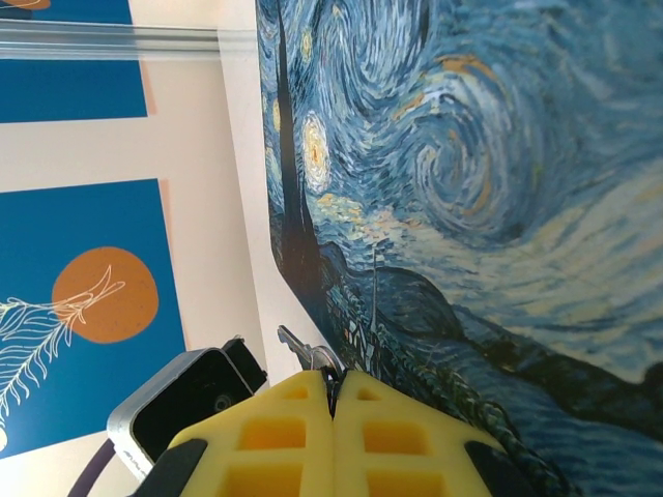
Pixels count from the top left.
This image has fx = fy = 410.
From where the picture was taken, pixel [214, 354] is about 0.16 meters away.
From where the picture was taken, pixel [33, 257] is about 0.65 meters away.
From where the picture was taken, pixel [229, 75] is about 0.62 meters away.
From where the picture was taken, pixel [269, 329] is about 0.62 meters away.
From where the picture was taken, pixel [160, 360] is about 0.71 meters away.
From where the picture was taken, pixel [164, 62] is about 0.72 meters away.
